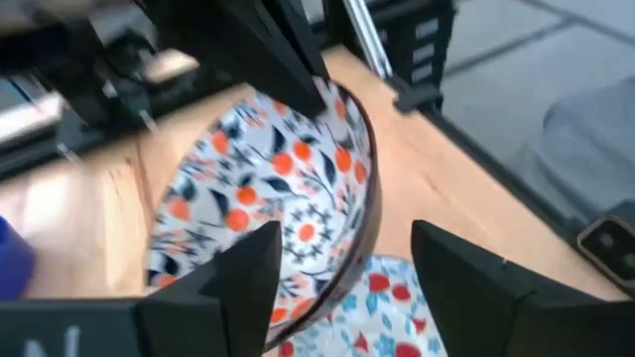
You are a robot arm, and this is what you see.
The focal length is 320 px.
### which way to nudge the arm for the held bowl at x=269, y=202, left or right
left

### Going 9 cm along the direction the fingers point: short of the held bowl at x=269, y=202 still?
no

